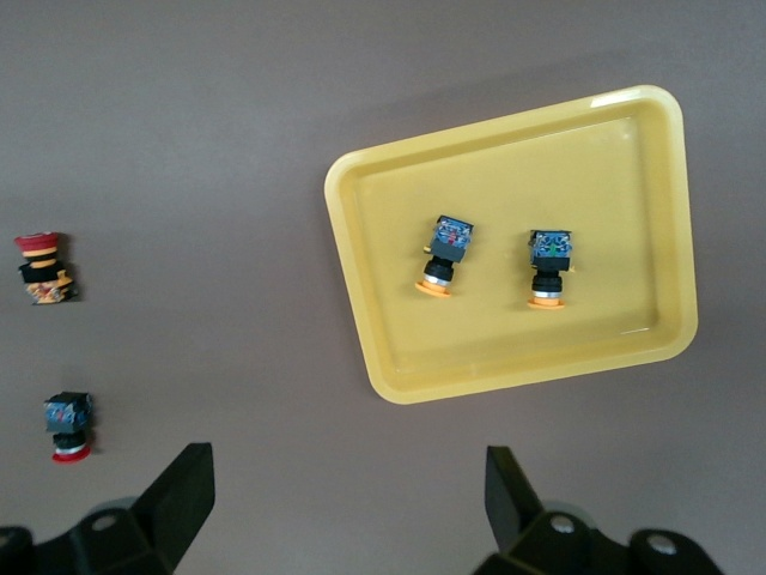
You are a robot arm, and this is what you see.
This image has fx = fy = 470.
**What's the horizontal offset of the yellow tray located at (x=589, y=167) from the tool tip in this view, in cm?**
21.3 cm right

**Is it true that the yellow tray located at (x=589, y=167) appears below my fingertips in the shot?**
no

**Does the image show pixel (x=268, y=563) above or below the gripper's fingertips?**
below

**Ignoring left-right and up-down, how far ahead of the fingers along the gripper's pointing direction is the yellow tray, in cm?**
30.5 cm

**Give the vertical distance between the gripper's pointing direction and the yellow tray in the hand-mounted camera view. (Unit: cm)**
14.5 cm up

